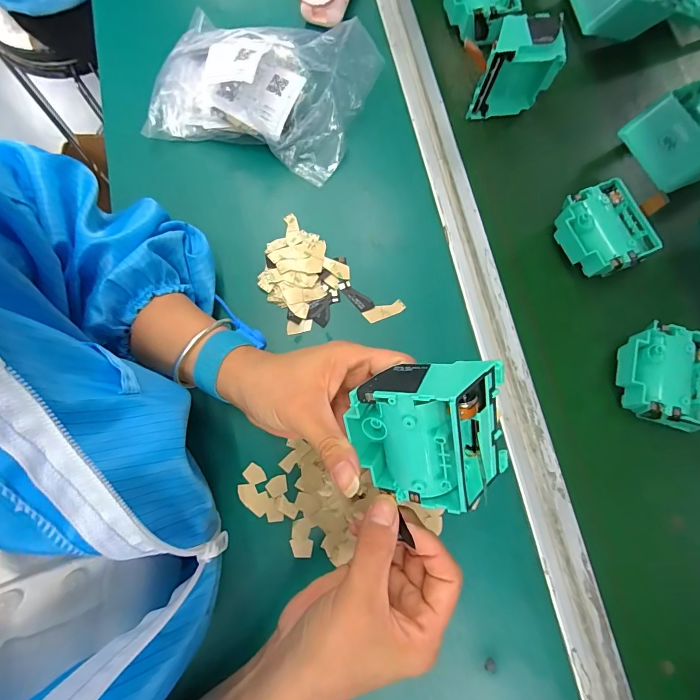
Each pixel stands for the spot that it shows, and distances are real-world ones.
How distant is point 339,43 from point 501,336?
305 mm

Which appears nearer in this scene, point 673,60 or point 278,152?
point 278,152

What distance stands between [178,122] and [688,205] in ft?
1.665

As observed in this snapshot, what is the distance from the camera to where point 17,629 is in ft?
0.543

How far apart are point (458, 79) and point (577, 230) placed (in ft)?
0.717

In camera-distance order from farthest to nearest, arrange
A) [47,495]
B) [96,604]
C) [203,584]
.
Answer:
[203,584] → [96,604] → [47,495]

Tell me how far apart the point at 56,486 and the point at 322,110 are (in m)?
0.351

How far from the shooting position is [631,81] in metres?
0.435

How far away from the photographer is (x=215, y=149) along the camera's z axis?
38.9cm

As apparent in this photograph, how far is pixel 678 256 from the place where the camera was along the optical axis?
14.71 inches

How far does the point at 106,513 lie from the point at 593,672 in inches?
13.92

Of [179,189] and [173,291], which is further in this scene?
[179,189]

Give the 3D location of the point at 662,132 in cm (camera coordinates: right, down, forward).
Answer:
(28.5, -19.9, 36.2)

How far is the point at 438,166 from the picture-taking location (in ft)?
1.278

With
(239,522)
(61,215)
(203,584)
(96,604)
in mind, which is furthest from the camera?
(239,522)

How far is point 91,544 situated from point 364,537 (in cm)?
12.8

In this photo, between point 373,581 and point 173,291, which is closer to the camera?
point 373,581

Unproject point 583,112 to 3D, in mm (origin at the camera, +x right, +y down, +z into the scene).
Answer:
(250, -255, 424)

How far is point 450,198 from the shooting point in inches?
14.99

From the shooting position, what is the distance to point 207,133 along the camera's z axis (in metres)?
0.380

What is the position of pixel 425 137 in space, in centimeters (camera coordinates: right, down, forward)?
(7.6, -21.3, 39.7)

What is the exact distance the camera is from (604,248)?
1.113 feet

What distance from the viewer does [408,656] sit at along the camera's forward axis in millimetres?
206
